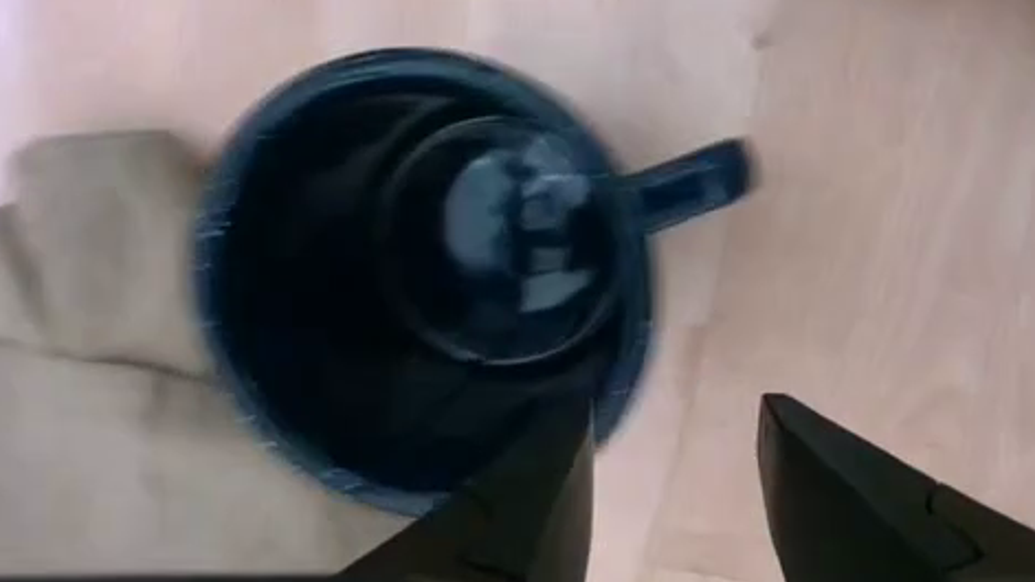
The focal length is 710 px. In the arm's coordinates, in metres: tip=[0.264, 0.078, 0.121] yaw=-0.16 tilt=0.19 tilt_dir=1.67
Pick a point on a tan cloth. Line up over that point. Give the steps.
Tan cloth: pixel (38, 411)
Spot straight below the gripper: (666, 303)
Error right in the picture ~ -0.197 m
Error up in the picture ~ -0.032 m
Picture right, in the arm's axes = (cos(yaw), sin(yaw)) = (cos(-0.16), sin(-0.16)) = (0.987, -0.159)
Picture up, in the arm's axes = (-sin(yaw), cos(yaw)) = (0.159, 0.987)
Move = error right * picture right + error up * picture up = -0.197 * (0.987, -0.159) + (-0.032) * (0.159, 0.987) = (-0.200, 0.000) m
Target = tip + move = (0.264, 0.078) + (-0.200, 0.000) = (0.064, 0.078) m
Distance to move = sqrt((-0.200)**2 + 0.000**2) = 0.200 m
Lined up before moving (within 0.02 m)? 0.200 >= 0.02, so no
